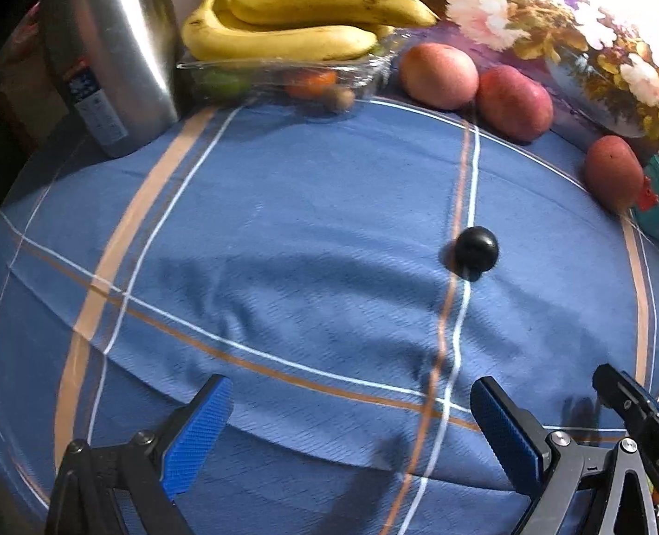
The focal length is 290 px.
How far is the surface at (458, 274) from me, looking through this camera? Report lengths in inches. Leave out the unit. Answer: 6.1
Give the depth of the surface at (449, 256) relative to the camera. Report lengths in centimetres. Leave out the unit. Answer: 16.1
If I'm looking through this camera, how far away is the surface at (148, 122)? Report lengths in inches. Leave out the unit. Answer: 7.7
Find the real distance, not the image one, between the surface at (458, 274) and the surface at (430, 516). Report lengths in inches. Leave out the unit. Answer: 5.6
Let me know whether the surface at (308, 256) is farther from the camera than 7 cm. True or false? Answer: True.
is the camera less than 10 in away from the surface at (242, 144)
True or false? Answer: True.
